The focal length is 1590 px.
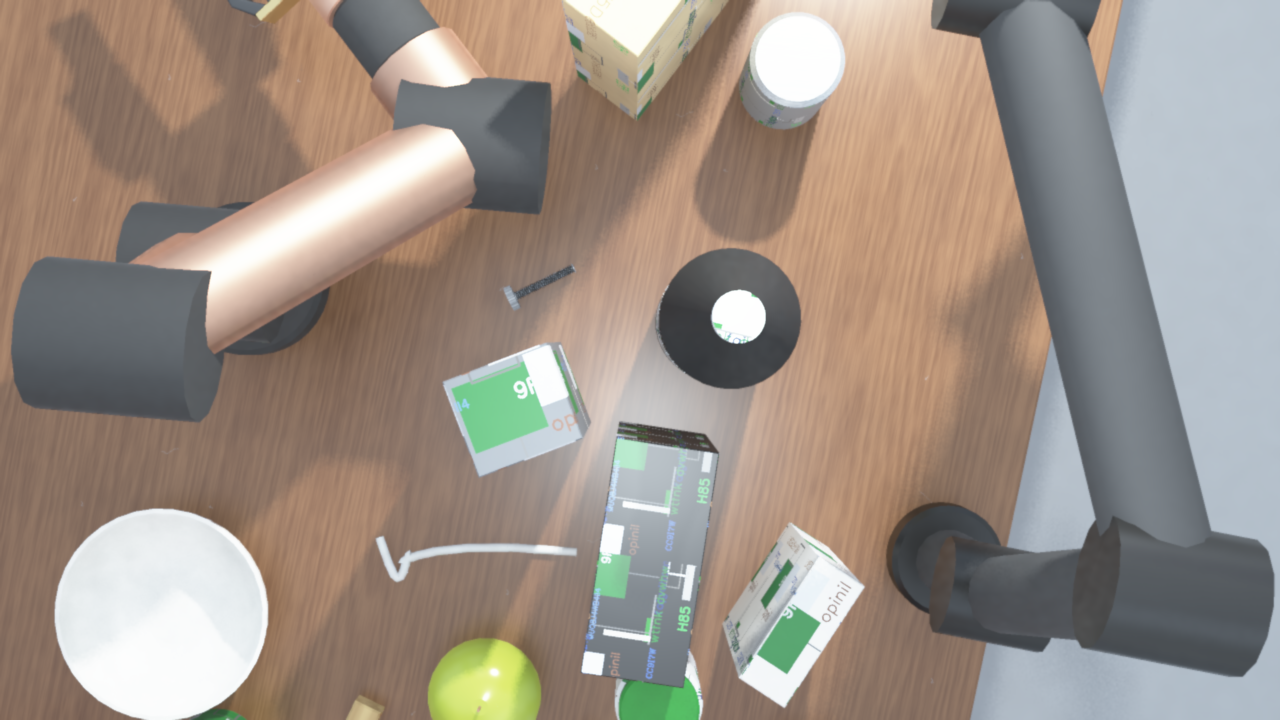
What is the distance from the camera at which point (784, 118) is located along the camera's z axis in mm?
1155

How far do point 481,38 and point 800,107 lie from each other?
270 millimetres

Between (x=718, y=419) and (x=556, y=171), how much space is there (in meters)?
0.228

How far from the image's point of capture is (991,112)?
47.95 inches

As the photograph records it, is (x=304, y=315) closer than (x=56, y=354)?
No

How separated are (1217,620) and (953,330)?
54.3 cm

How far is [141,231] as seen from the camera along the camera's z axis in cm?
103.7

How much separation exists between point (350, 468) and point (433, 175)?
312 millimetres

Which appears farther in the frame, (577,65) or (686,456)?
(577,65)

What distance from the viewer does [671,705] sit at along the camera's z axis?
3.596 feet

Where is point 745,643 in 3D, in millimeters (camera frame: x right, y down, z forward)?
(72, 193, 1079)

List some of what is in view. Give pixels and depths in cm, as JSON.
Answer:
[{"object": "box", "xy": [789, 613], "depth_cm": 102.4}, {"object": "bottle", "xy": [729, 318], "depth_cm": 90.8}]

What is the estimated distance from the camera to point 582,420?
1099 millimetres

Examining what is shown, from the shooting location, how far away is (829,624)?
1.024 metres

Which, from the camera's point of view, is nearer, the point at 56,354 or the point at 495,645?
the point at 56,354

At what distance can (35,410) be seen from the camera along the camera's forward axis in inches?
47.97

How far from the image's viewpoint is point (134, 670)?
1.206m

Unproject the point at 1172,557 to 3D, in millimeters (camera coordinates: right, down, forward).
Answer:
(235, 87, 700)
